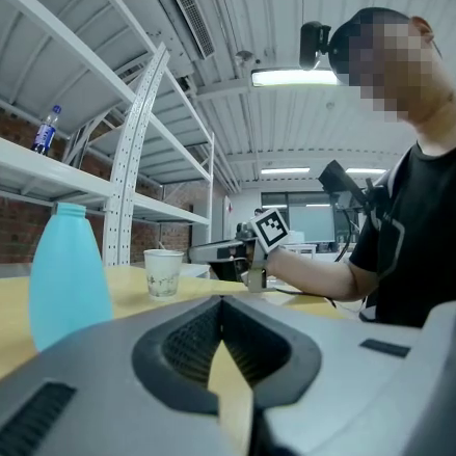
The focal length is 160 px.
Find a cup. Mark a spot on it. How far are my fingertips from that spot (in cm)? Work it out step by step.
Where the fingertips would meet: pixel (234, 291), depth: about 11.0 cm
Cup: pixel (163, 272), depth: about 25.3 cm
Ahead = object depth - fingertip depth = 25.3 - 11.0 = 14.3 cm
Right of the fingertips: about -11.2 cm
Down from the fingertips: about 3.8 cm
Total distance = sqrt(ahead^2 + right^2 + down^2) = sqrt(14.3^2 + (-11.2)^2 + 3.8^2) = 18.6 cm
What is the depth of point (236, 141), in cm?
303.8
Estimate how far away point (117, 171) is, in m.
0.49
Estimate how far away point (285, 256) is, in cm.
30.4
